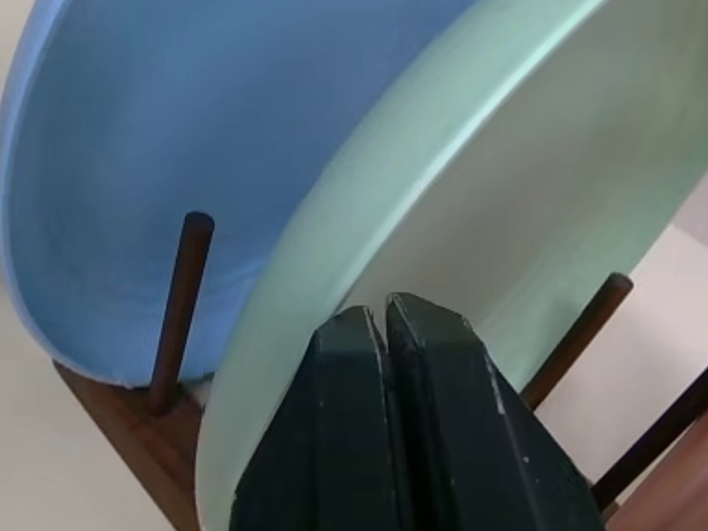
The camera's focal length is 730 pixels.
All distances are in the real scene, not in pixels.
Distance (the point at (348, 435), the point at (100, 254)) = 15 cm
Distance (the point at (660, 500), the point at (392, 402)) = 11 cm
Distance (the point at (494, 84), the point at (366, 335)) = 3 cm
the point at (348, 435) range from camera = 7 cm
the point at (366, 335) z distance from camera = 8 cm
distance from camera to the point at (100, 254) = 19 cm
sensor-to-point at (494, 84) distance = 9 cm
